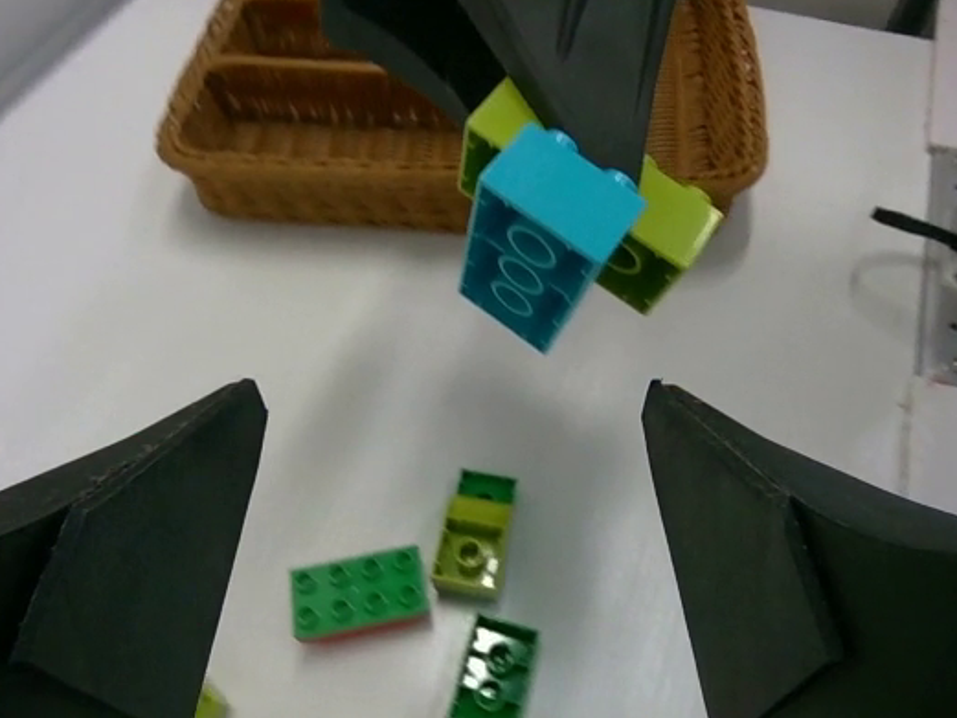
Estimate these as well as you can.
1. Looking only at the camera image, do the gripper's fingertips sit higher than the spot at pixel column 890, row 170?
no
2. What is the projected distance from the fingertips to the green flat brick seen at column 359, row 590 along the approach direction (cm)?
about 3.7 cm
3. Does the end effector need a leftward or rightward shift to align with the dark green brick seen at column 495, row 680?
right
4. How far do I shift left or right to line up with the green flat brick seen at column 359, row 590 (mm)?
left: 51 mm
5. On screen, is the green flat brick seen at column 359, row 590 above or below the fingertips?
below
